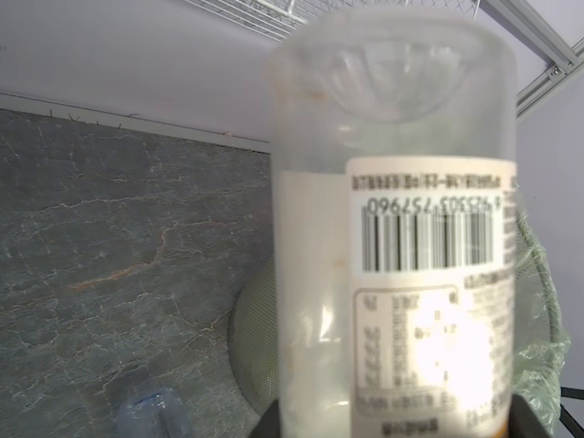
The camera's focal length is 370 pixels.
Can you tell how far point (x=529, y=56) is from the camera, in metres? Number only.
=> 0.618
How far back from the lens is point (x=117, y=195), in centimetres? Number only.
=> 48.9
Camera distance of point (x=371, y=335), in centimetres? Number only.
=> 6.2
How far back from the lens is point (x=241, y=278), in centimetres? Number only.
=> 50.7
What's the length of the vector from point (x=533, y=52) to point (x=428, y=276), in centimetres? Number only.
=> 76.4
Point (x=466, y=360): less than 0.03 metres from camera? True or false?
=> False.
